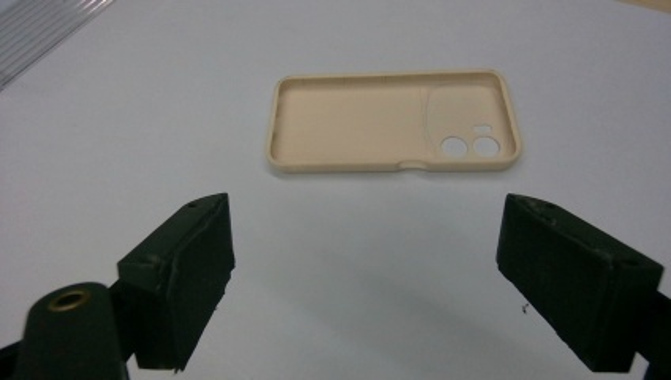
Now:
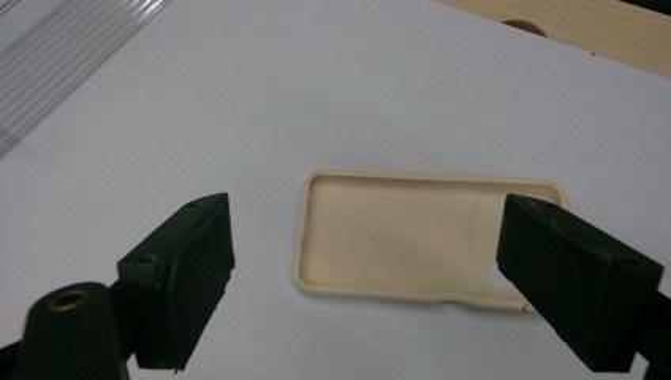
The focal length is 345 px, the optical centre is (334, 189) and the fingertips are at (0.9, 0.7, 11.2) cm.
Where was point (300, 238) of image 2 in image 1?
[271, 130]
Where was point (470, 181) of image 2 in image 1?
[423, 76]
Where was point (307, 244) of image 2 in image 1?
[278, 137]
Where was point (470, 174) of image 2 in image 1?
[423, 72]
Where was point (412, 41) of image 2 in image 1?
out of view
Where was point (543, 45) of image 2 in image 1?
out of view
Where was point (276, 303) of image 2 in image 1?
[250, 182]
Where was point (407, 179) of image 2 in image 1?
[367, 79]
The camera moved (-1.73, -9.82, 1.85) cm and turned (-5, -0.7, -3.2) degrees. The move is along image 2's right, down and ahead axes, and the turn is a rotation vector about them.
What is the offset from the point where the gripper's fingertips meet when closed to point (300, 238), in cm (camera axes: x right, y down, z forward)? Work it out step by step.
In image 1: (271, 130)
Lens distortion: small
Without the rotation = (271, 130) rotated by (5, 0.7, 3.2) degrees = (278, 95)
Disparity in y = 95 - 238 = -143 px
Pixels from centre = 95 - 189 = -94 px
Depth = (focal length · move down - pixels from centre · move ahead) / disparity = (345 · (-9.82) - (-94) · 1.85) / (-143) = (-3387.9 - (-173.9)) / (-143) = -3214 / (-143) = 22.5 cm
Right of the camera = (x - centre x) · depth / focal length = (300 - 334) · 22.5 / 345 = -2.2 cm
Down from the camera = (y - centre y) · depth / focal length = (238 - 189) · 22.5 / 345 = 3.2 cm
Offset = (right, down, depth) - fingertips = (-2.2, 3.2, 22.5) - (0.9, 0.7, 11.2) = (-3.1, 2.5, 11.3) cm
If I closed now, would that point be between the fingertips? no
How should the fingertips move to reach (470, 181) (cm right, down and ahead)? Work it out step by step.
In image 1: (423, 76)
Lens distortion: small
Without the rotation = (423, 76) rotated by (5, 0.7, 3.2) degrees = (438, 47)
Disparity in y = 47 - 181 = -134 px
Pixels from centre = 47 - 189 = -142 px
Depth = (focal length · move down - pixels from centre · move ahead) / disparity = (345 · (-9.82) - (-142) · 1.85) / (-134) = (-3387.9 - (-262.7)) / (-134) = -3125.2 / (-134) = 23.3 cm
Right of the camera = (x - centre x) · depth / focal length = (470 - 334) · 23.3 / 345 = 9.2 cm
Down from the camera = (y - centre y) · depth / focal length = (181 - 189) · 23.3 / 345 = -0.5 cm
Offset = (right, down, depth) - fingertips = (9.2, -0.5, 23.3) - (0.9, 0.7, 11.2) = (8.3, -1.2, 12.1) cm
If I closed now, would that point be between the fingertips? no
